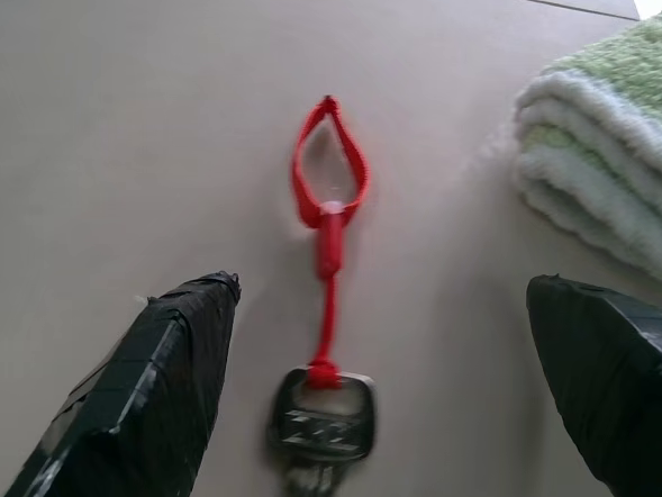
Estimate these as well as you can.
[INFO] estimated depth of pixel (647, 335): 6 cm.
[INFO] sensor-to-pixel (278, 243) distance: 13 cm.
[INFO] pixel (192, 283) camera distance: 9 cm.
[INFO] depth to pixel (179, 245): 12 cm.
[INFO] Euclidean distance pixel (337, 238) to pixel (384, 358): 3 cm.
